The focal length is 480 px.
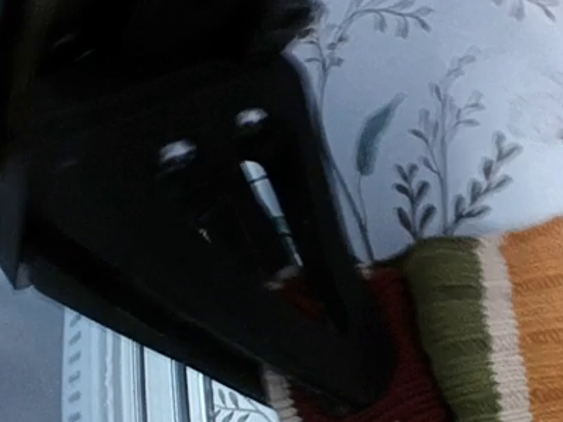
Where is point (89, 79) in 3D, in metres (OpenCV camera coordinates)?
(-0.034, -0.023, 0.079)

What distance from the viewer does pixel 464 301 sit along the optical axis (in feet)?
0.310

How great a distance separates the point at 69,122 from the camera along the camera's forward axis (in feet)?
0.244

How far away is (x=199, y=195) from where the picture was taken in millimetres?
102

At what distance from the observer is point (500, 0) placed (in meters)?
0.130

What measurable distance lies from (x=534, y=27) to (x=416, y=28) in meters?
0.042

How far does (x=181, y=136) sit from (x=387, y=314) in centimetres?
5.7

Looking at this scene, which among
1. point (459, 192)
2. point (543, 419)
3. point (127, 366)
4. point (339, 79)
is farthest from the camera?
point (127, 366)

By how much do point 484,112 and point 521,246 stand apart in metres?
0.045

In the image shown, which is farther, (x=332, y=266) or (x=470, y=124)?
(x=470, y=124)

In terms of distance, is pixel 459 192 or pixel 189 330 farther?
pixel 459 192

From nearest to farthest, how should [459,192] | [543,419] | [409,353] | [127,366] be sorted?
[543,419] → [409,353] → [459,192] → [127,366]

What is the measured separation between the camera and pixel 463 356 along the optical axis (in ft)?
0.292

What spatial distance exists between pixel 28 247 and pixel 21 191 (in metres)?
0.018

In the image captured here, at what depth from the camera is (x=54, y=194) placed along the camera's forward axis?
0.246ft

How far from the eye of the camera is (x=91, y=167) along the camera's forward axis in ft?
0.244

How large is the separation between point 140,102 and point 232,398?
0.344 feet

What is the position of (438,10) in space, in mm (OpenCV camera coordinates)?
(51, -68, 147)

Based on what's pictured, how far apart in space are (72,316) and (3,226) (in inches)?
6.89

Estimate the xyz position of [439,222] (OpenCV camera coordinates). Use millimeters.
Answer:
(41, 3, 121)

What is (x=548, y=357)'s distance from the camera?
0.260 feet

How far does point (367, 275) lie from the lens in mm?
110

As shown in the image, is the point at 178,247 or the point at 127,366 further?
the point at 127,366
